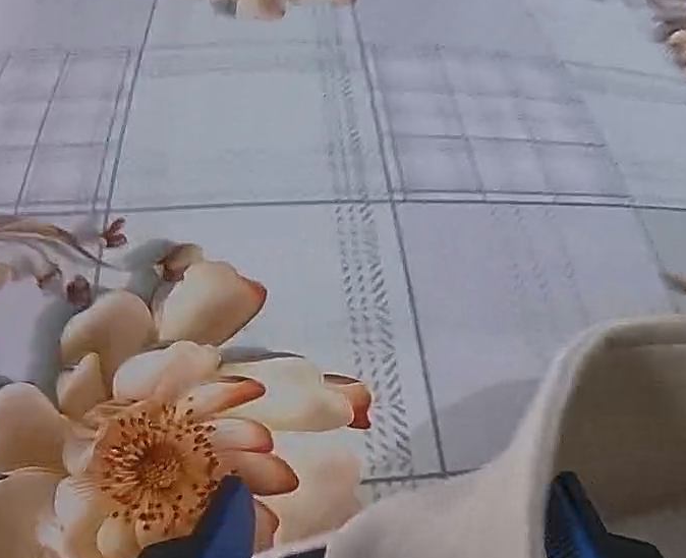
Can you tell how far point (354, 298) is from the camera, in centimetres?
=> 19.1
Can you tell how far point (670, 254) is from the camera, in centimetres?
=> 21.8
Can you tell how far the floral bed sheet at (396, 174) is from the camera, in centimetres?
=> 22.4
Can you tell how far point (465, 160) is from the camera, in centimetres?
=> 23.3
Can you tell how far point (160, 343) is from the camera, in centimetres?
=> 17.5
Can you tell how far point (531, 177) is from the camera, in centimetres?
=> 23.2
